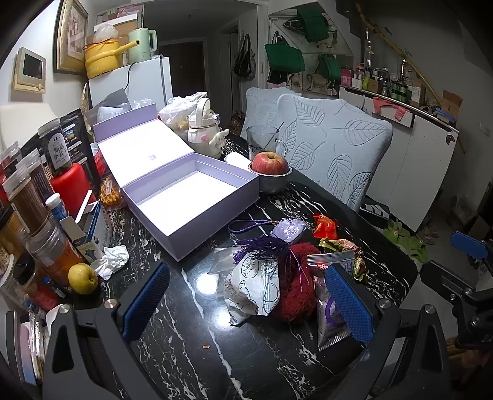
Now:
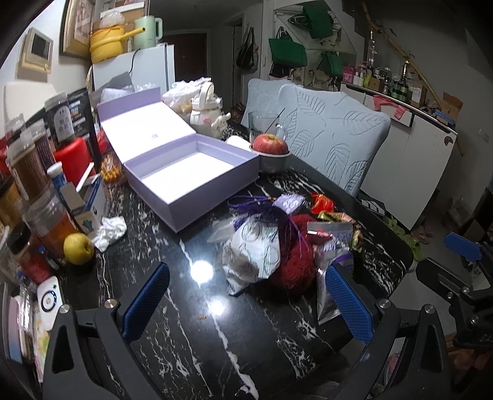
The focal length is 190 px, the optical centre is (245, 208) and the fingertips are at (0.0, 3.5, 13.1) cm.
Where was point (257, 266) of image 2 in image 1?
[257, 304]
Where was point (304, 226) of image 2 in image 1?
[304, 257]
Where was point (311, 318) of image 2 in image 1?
[312, 345]
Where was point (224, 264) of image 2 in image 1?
[226, 297]
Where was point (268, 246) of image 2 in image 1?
[267, 284]
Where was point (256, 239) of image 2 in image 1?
[255, 276]
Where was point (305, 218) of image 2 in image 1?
[306, 248]
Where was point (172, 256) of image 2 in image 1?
[174, 286]
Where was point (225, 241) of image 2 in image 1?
[226, 274]
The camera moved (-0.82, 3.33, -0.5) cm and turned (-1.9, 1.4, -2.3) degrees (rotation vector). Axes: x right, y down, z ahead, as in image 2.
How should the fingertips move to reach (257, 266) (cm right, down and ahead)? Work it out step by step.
Same point in image 1: (257, 304)
Lens distortion: too large to triangulate
Estimated depth ≈ 17.9 cm
Right of the camera ≈ 1.2 cm
Down from the camera ≈ 5.7 cm
From the fingertips = (right, down, depth) − fingertips = (1.2, 5.7, 17.9) − (0.0, 3.5, 13.1) = (1.2, 2.2, 4.8) cm
Between the fingers? no
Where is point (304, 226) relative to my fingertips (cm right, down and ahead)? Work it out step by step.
Same point in image 1: (304, 257)
Lens distortion: too large to triangulate
Estimated depth ≈ 23.3 cm
Right of the camera ≈ 7.5 cm
Down from the camera ≈ 2.3 cm
From the fingertips = (right, down, depth) − fingertips = (7.5, 2.3, 23.3) − (0.0, 3.5, 13.1) = (7.5, -1.2, 10.2) cm
Between the fingers? no
